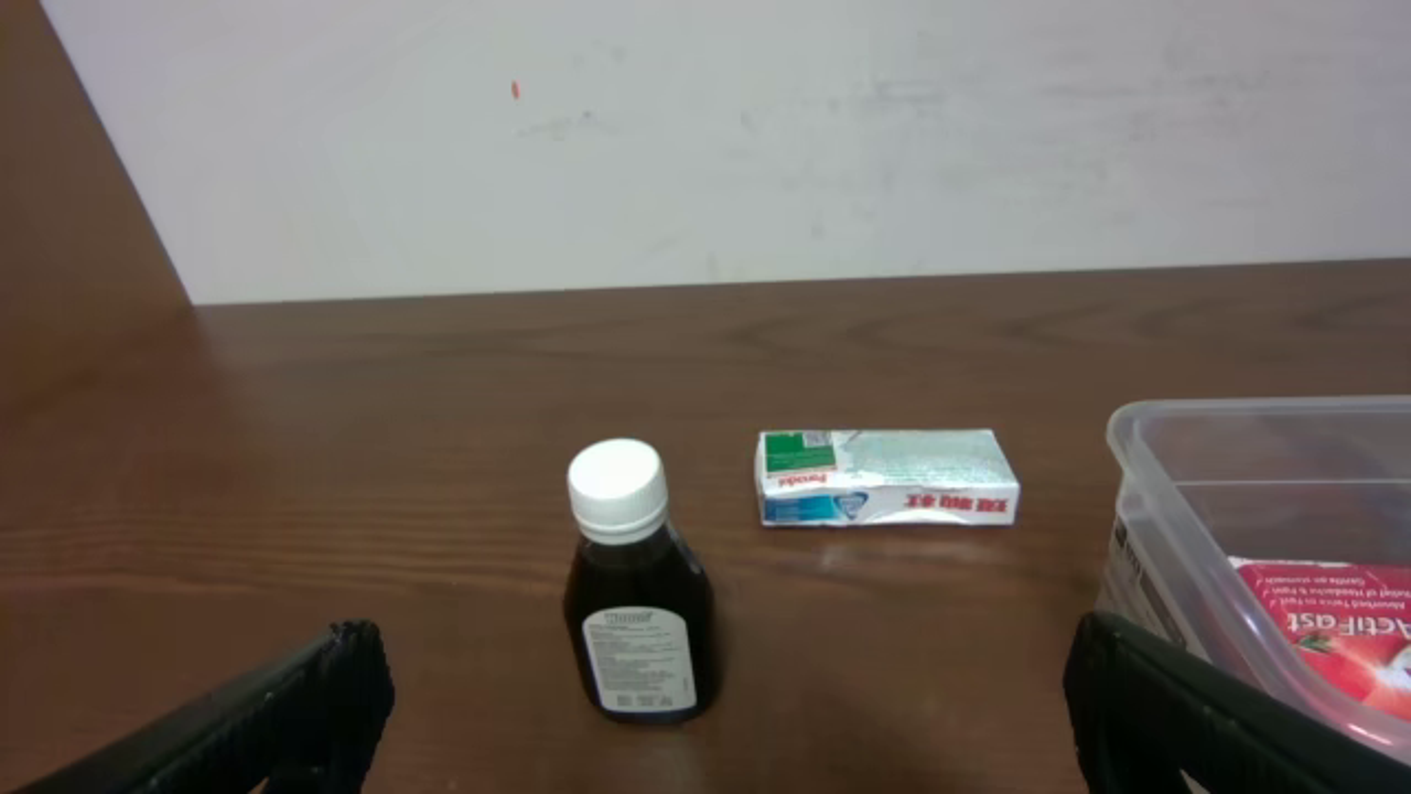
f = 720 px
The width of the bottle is 4.7 cm.
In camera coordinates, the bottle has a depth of 23.3 cm.
